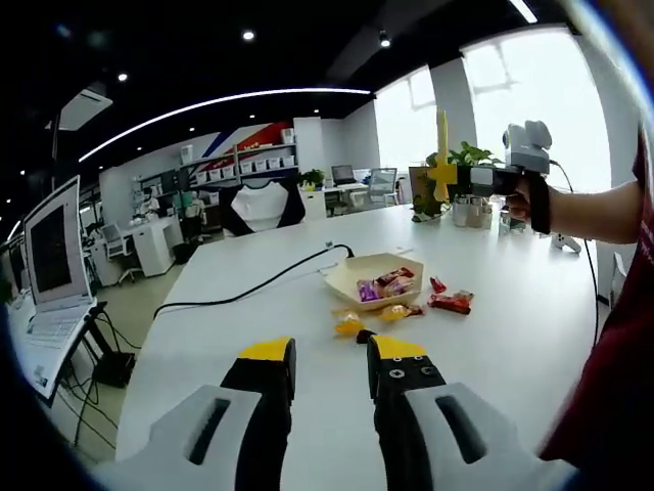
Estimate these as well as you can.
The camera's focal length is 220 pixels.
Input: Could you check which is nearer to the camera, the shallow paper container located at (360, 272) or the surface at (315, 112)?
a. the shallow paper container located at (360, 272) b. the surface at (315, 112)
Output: a. the shallow paper container located at (360, 272)
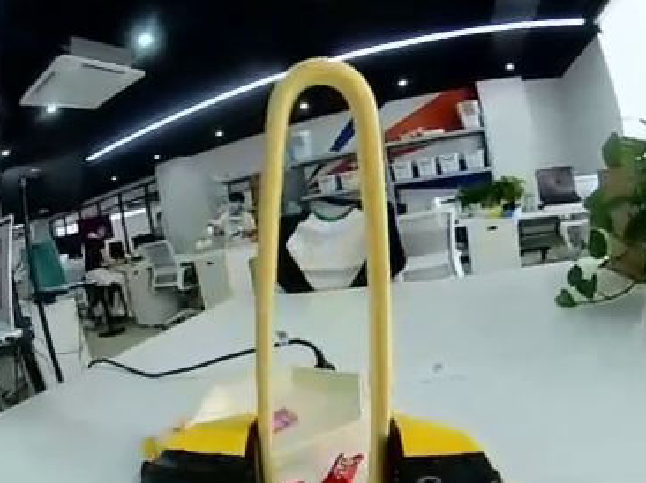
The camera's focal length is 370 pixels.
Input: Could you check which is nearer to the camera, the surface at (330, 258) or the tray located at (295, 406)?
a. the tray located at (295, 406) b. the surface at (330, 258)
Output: a. the tray located at (295, 406)
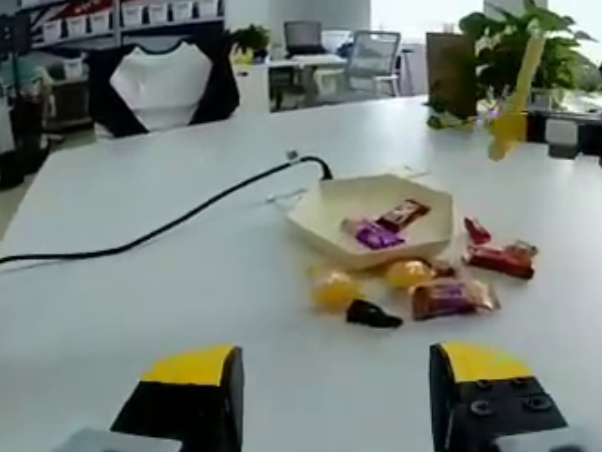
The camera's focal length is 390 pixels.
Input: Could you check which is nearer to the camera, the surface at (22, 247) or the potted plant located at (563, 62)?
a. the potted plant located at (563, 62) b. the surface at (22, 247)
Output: b. the surface at (22, 247)
